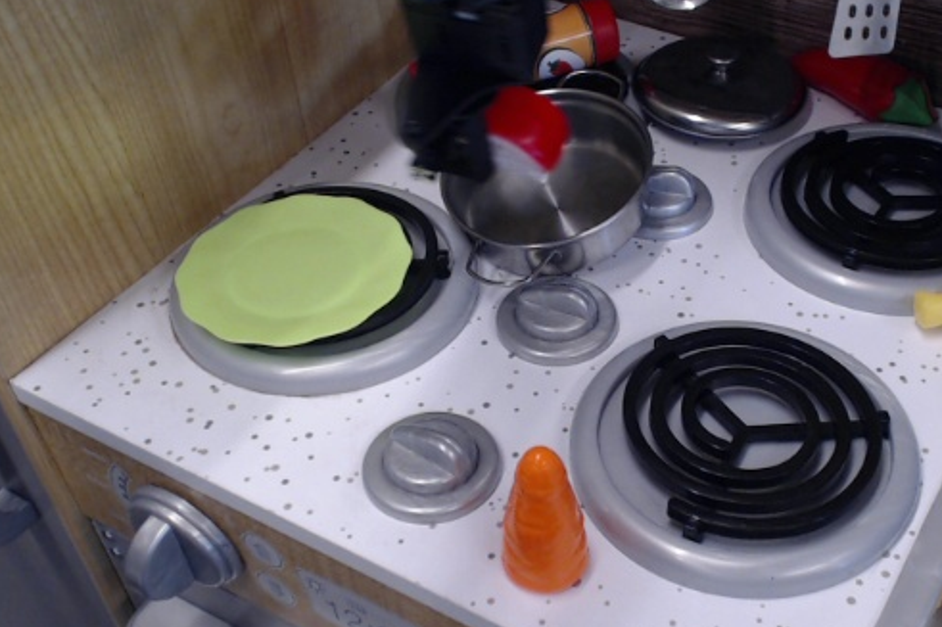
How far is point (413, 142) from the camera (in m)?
0.439
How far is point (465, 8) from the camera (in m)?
0.418
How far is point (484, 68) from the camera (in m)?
0.447
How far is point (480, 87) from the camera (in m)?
0.447
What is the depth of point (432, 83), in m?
0.449
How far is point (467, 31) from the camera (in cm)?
43.0
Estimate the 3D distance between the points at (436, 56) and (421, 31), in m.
0.014
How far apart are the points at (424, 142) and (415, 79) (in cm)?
2.9
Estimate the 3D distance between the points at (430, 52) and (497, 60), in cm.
2.8
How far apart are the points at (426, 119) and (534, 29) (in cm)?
5.3
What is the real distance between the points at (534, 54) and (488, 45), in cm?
2.0
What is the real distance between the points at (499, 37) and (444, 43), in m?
0.026
